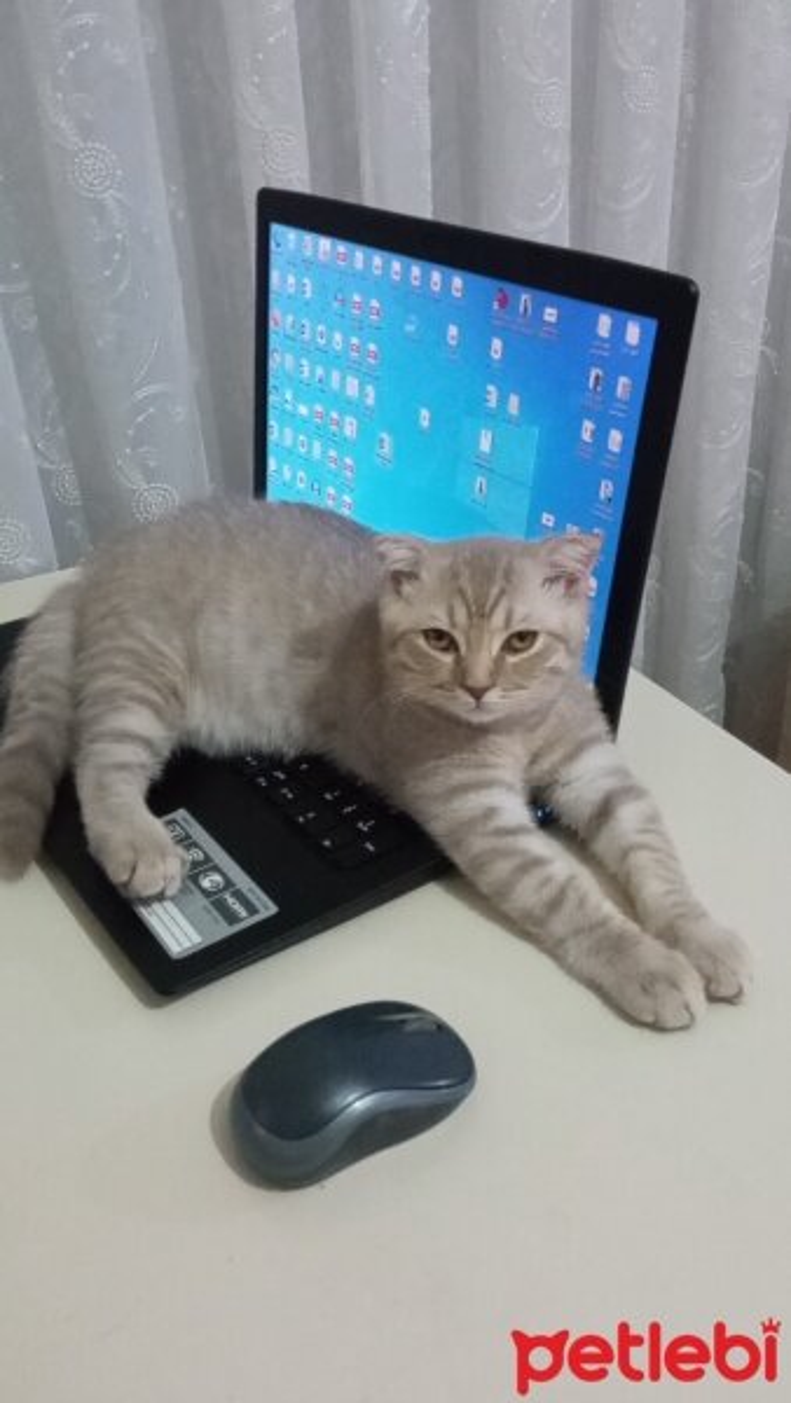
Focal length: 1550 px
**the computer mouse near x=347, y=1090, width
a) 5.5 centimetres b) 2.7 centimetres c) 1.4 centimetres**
a

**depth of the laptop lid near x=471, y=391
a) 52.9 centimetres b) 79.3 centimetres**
b

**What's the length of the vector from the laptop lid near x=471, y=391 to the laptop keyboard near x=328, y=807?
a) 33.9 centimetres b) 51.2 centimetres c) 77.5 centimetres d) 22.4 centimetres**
d

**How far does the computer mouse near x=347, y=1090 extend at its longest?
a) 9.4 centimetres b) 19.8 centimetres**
a

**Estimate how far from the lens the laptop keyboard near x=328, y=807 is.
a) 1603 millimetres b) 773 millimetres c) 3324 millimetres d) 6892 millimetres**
b

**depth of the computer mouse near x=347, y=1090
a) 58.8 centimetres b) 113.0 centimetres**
a

